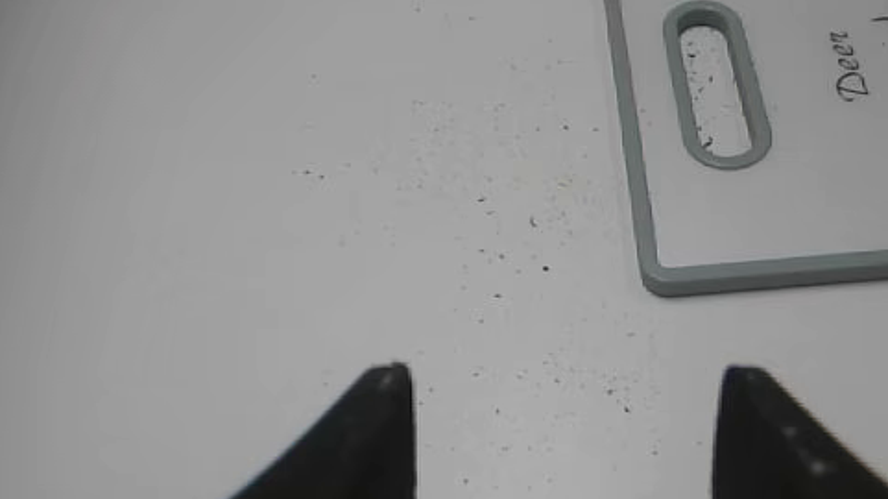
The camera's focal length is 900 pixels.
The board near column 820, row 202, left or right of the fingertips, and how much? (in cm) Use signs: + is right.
11.3
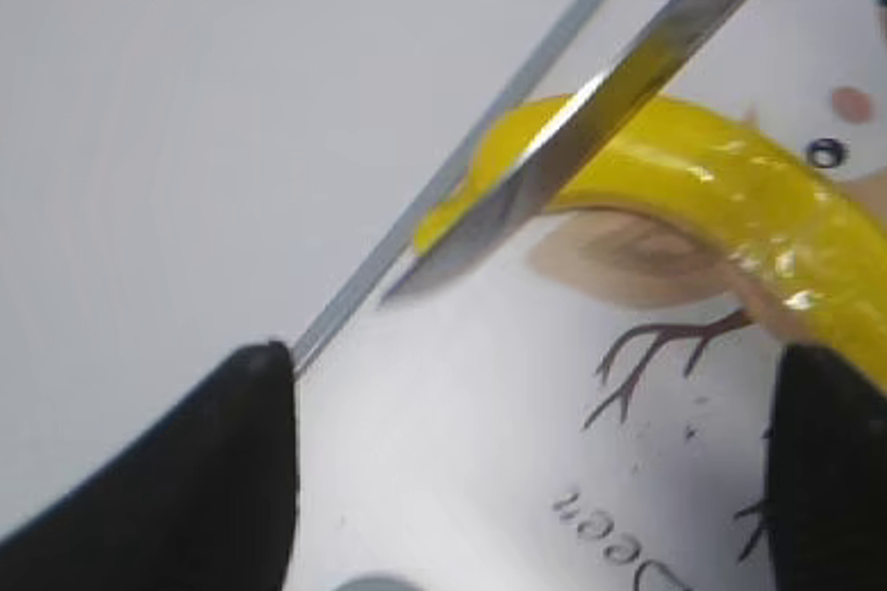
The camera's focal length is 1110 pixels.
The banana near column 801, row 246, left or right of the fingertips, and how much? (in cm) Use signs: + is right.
7.3
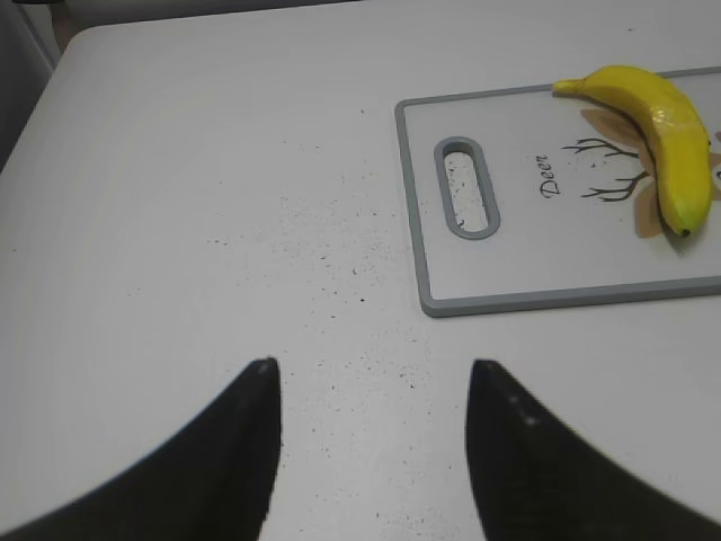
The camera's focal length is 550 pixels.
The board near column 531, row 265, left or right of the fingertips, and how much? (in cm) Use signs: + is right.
11.2
